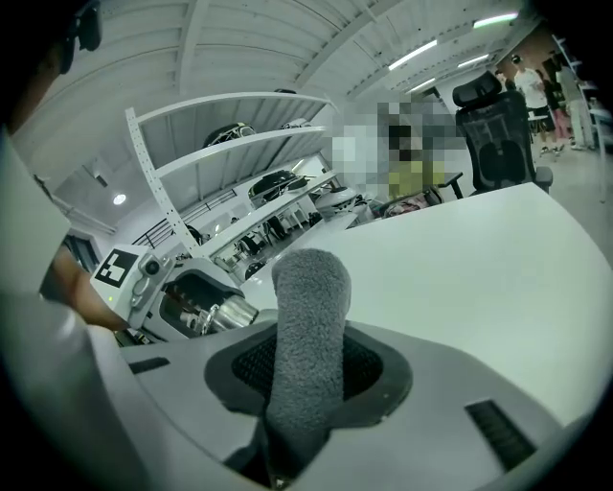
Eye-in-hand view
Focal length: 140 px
Euclidean distance the soft grey cloth near (x=309, y=287) to the spot at pixel (x=216, y=171): 109.9 centimetres.
front-most of the spot at pixel (x=256, y=265), the spot at pixel (x=247, y=336): The spot at pixel (x=247, y=336).
camera proximity the spot at pixel (x=220, y=213) vs the soft grey cloth near (x=309, y=287): The soft grey cloth near (x=309, y=287).
viewer distance to the spot at pixel (x=314, y=181): 94.5 centimetres.
distance camera to the spot at pixel (x=322, y=264): 8.1 centimetres.
